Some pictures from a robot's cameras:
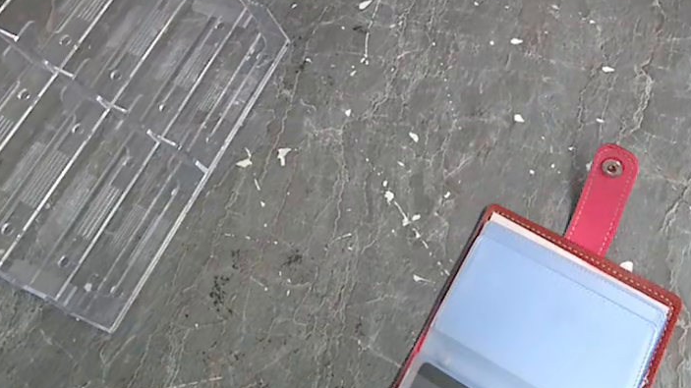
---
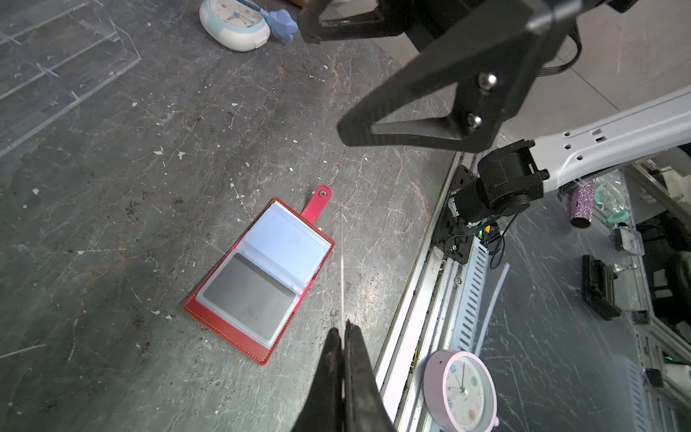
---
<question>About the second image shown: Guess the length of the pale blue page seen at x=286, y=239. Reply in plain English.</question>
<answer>Roughly 9.6 centimeters.</answer>
